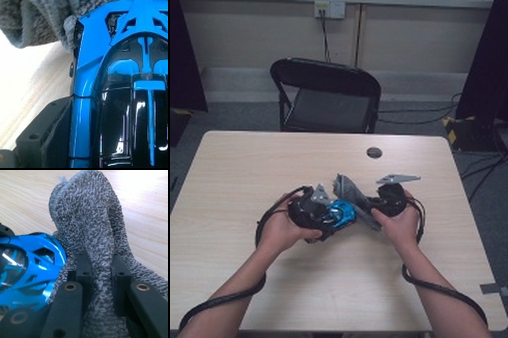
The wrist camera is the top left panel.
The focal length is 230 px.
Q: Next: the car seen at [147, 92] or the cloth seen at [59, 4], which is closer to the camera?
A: I'd say the car.
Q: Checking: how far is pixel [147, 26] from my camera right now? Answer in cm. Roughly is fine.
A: Its depth is about 9 centimeters.
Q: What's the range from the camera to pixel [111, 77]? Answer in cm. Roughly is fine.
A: 9 centimeters or so.
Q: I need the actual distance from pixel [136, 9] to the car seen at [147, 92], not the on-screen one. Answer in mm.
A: Straight line: 42 millimeters.
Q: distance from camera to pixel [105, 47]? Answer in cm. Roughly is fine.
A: It's about 9 centimeters away.
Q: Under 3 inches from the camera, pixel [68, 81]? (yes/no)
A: no
